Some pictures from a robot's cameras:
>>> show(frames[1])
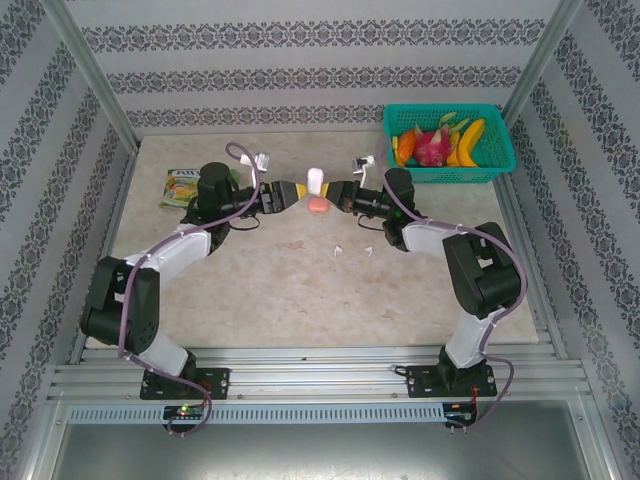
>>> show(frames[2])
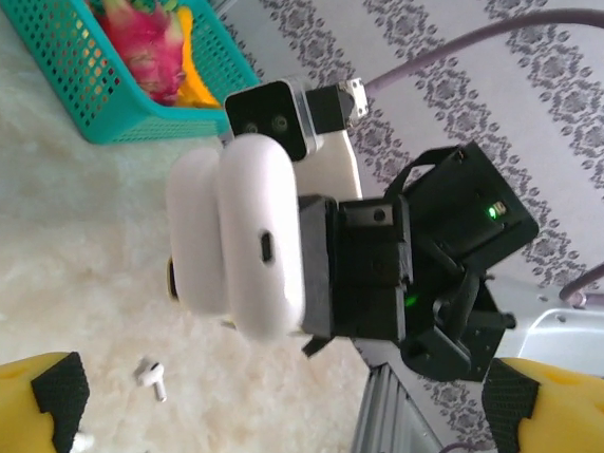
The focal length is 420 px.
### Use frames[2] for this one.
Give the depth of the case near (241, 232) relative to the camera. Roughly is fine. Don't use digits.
four inches

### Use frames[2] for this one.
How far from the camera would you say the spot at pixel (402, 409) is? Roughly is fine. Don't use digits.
thirty inches

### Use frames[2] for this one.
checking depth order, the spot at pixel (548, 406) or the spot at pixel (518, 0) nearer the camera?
the spot at pixel (548, 406)

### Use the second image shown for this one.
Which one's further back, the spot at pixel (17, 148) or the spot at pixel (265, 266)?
the spot at pixel (17, 148)

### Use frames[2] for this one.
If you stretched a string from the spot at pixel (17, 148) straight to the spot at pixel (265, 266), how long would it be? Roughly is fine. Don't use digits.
fourteen inches

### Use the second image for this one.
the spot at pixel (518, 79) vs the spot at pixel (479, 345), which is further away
the spot at pixel (518, 79)

